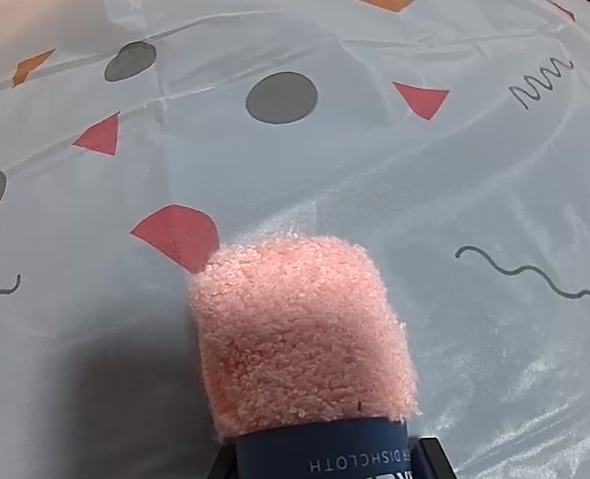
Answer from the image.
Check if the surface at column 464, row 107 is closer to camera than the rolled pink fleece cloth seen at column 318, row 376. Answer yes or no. no
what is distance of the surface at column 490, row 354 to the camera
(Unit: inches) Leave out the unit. 5
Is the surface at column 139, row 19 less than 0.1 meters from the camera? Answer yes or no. no
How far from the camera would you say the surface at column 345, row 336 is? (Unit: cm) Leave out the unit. 9
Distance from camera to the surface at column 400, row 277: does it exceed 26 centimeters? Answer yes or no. no
